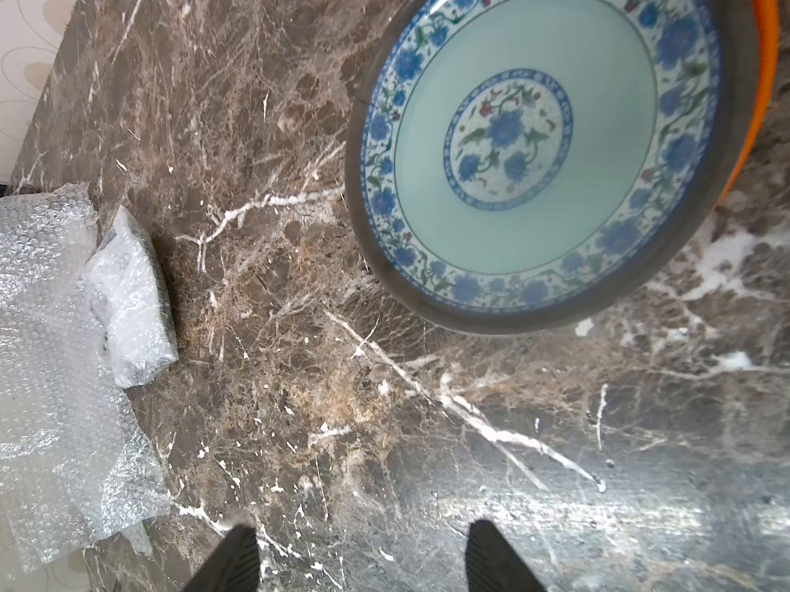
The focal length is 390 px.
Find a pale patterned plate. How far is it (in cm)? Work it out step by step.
Pixel: (536, 131)
Opposite edges: (347, 157), (736, 157)
Size in pixels = 736 - 347 = 389 px
Actual size ≈ 15.0 cm
Depth = focal length · actual size / size in pixels = 390 · 15.0 / 389 = 15.0 cm
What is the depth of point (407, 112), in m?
0.19
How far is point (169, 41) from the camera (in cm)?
33.1
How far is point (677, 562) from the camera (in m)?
0.16
